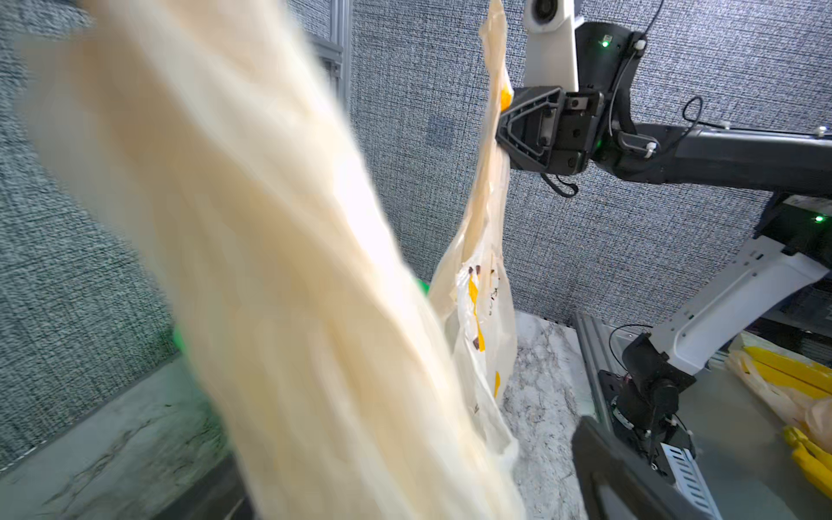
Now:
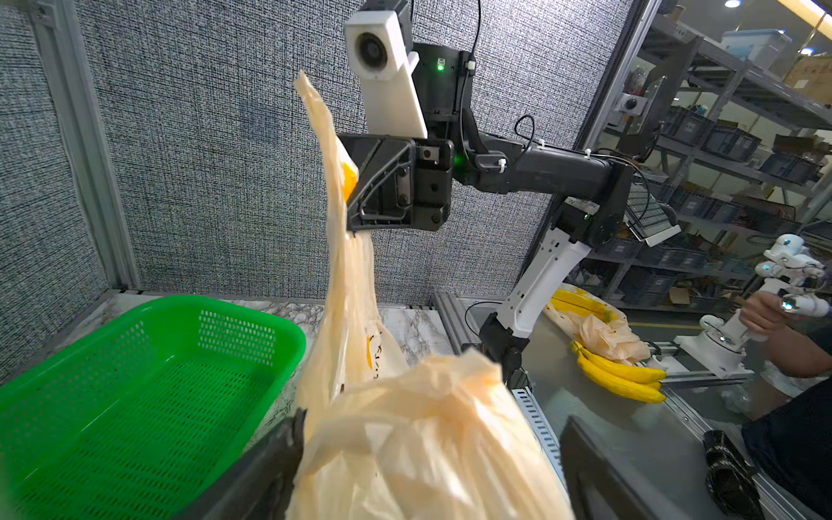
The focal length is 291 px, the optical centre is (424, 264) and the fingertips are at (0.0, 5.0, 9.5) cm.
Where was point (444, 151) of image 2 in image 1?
[593, 101]
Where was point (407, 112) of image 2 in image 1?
[564, 64]
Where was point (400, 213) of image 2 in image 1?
[539, 150]
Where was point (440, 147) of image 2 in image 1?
[589, 97]
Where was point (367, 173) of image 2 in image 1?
[519, 101]
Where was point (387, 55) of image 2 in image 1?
[557, 7]
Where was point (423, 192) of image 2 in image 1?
[564, 138]
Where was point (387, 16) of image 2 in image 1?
out of view
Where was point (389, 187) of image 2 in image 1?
[533, 126]
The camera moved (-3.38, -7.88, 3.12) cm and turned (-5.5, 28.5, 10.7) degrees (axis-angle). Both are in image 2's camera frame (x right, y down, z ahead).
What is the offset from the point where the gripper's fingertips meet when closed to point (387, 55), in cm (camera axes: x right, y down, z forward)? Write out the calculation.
In image 1: (557, 7)
Lens distortion: small, but non-square pixels can throw off triangulation
Estimated depth ≈ 18.8 cm
Right of the camera ≈ -2.5 cm
Down from the camera ≈ -12.7 cm
From the fingertips = (right, down, depth) − fingertips = (-2.5, -12.7, 18.8) − (0.0, 5.0, 9.5) = (-2.5, -17.7, 9.3) cm
If I closed now, would that point be between the fingertips? no
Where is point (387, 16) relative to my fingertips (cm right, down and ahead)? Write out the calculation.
In image 1: out of view, so can't triangulate
Estimated depth ≈ 17.7 cm
Right of the camera ≈ -2.3 cm
Down from the camera ≈ -14.2 cm
From the fingertips = (right, down, depth) − fingertips = (-2.3, -14.2, 17.7) − (0.0, 5.0, 9.5) = (-2.3, -19.2, 8.2) cm
If I closed now, would that point be between the fingertips? no
